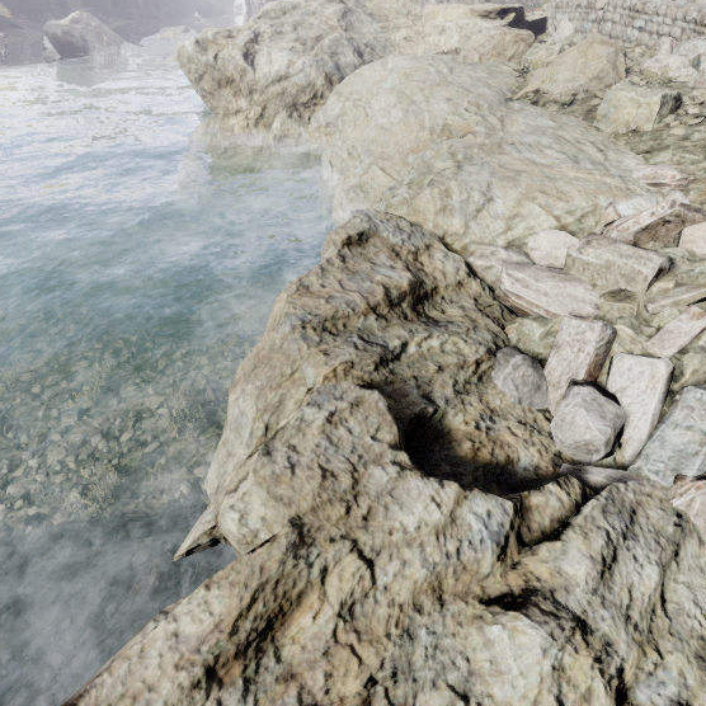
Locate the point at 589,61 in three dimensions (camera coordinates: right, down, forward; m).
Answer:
(3.73, -4.59, 6.24)

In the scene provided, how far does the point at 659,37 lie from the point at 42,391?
11.8m

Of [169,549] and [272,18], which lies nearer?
[169,549]

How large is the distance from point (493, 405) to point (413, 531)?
4.13ft

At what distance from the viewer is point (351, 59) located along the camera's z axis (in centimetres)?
986

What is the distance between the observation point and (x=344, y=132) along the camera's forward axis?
8.11m

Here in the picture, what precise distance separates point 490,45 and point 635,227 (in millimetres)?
7073

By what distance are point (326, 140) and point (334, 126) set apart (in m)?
0.34

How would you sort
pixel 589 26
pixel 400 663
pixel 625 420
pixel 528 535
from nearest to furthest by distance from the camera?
1. pixel 400 663
2. pixel 528 535
3. pixel 625 420
4. pixel 589 26

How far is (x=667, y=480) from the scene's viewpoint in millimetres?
2393

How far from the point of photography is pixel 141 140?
46.6ft

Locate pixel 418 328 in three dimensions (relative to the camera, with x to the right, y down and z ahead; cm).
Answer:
(52, -20, 321)

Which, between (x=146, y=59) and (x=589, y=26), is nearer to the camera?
(x=589, y=26)

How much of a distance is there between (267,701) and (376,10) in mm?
15557

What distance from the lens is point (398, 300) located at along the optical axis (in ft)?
11.0

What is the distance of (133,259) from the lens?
875 cm

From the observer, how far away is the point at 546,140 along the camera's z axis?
16.2 ft

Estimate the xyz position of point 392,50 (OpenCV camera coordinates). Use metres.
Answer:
(1.11, -8.32, 11.04)

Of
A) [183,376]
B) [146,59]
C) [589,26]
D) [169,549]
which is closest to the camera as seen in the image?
[169,549]

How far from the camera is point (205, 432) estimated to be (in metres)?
4.35

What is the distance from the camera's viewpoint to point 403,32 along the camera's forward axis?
426 inches

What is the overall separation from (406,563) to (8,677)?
3026 millimetres

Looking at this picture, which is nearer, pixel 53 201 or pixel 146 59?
pixel 53 201
